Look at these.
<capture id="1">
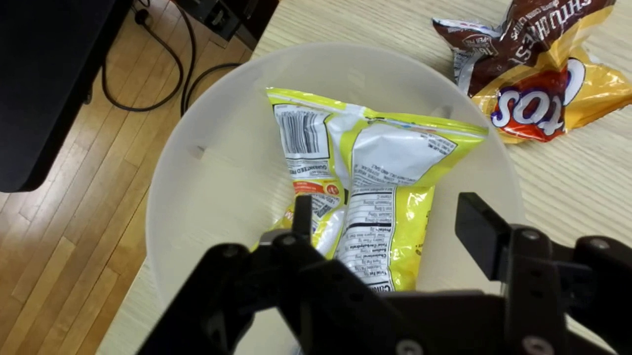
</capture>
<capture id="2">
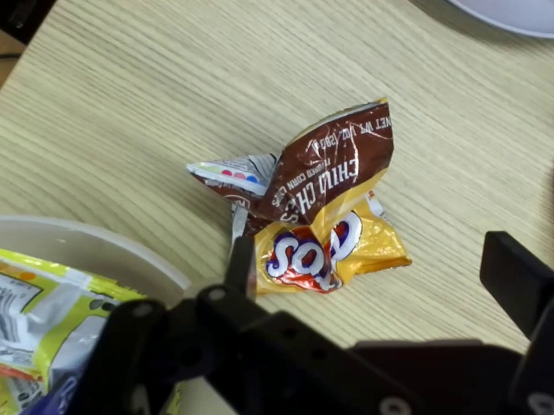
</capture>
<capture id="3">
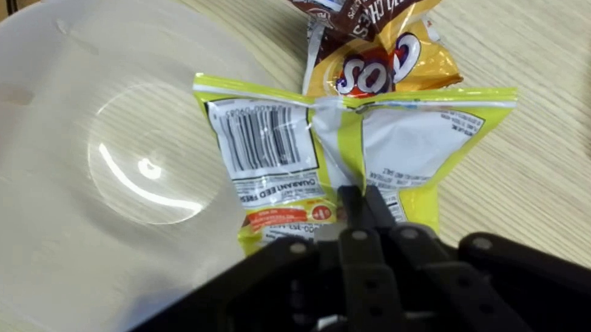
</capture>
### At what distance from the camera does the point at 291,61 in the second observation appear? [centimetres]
25.9 centimeters.

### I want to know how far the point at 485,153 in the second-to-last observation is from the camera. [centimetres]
27.6 centimeters.

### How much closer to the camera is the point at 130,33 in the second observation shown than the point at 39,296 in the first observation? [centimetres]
96.7 centimeters.

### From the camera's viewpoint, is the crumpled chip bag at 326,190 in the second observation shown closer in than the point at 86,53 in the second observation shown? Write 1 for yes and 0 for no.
1

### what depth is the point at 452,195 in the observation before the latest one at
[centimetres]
27.5 centimeters.

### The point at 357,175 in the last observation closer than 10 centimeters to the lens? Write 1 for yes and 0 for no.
0

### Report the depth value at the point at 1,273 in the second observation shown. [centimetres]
18.3 centimeters.

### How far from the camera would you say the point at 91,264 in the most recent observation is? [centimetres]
30.3 centimeters.

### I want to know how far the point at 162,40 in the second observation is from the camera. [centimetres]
25.1 centimeters.

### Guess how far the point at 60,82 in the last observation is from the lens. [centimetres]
28.0 centimeters.

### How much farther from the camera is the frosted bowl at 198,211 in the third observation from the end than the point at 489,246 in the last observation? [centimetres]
12.5 centimeters.

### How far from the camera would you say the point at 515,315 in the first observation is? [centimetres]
7.8 centimeters.

